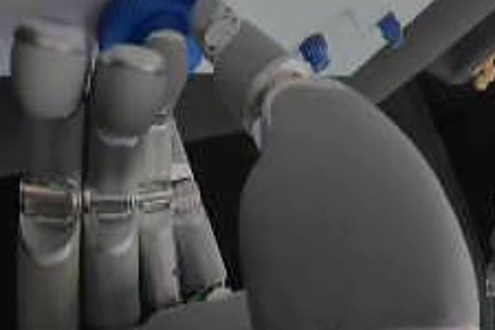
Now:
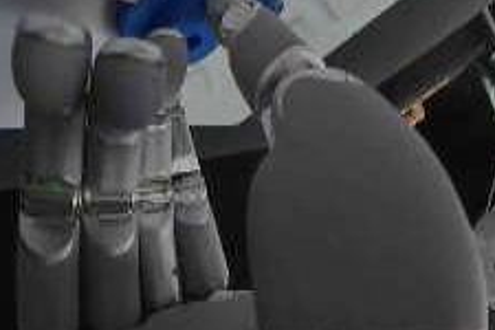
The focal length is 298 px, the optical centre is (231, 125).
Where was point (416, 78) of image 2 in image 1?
[485, 37]
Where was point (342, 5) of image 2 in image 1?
out of view
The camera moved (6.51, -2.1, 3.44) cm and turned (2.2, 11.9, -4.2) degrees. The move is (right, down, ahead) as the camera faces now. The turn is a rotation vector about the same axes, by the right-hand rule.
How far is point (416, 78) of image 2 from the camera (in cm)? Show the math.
Same point in image 1: (485, 37)
Lens distortion: too large to triangulate
Depth by eye ≈ 116.0 cm
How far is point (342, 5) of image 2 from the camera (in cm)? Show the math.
Same point in image 1: out of view, so can't triangulate
Depth by eye ≈ 19.7 cm
